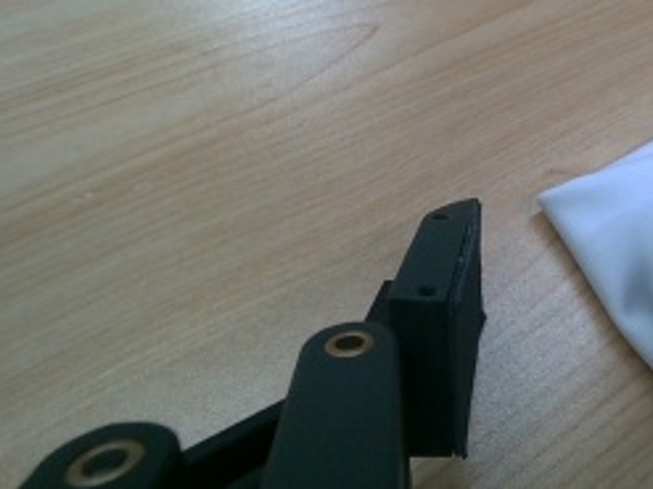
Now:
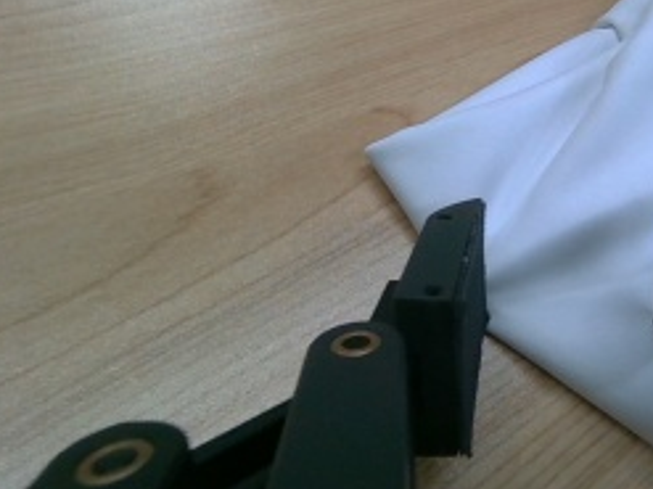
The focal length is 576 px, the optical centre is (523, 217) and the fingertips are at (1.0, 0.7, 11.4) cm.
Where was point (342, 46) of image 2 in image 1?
[507, 108]
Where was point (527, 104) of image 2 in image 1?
out of view
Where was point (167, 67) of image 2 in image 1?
[354, 150]
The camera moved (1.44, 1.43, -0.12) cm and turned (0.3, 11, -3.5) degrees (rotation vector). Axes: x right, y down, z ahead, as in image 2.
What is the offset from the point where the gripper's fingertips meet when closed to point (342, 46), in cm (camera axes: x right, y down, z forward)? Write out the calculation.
Same point in image 1: (507, 108)
Lens distortion: small
With the camera's turn undone = (507, 108) rotated by (-0.3, -11, 3.5) degrees = (401, 104)
Parallax in x = 401 - 342 = 59 px
Pixels from centre = 401 - 523 = -122 px
Depth = (focal length × move right - pixels from centre × move ahead) / parallax = (576 × 1.44 - (-122) × (-0.12)) / 59 = (829.44 - 14.64) / 59 = 814.8 / 59 = 13.8 cm
Right of the camera = (x - centre x) × depth / focal length = (342 - 523) × 13.8 / 576 = -4.3 cm
Down from the camera = (y - centre y) × depth / focal length = (46 - 217) × 13.8 / 576 = -4.1 cm
Offset = (right, down, depth) - fingertips = (-4.3, -4.1, 13.8) - (1.0, 0.7, 11.4) = (-5.3, -4.8, 2.4) cm
Would the fingertips close on that exact spot? no
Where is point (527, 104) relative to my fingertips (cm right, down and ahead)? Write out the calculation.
Same point in image 1: out of view, so can't triangulate
Depth by eye ≈ 12.0 cm
Right of the camera = (x - centre x) × depth / focal length = (527 - 523) × 12.0 / 576 = 0.1 cm
Down from the camera = (y - centre y) × depth / focal length = (104 - 217) × 12.0 / 576 = -2.4 cm
Offset = (right, down, depth) - fingertips = (0.1, -2.4, 12.0) - (1.0, 0.7, 11.4) = (-0.9, -3.1, 0.6) cm
Would the fingertips close on that exact spot? no
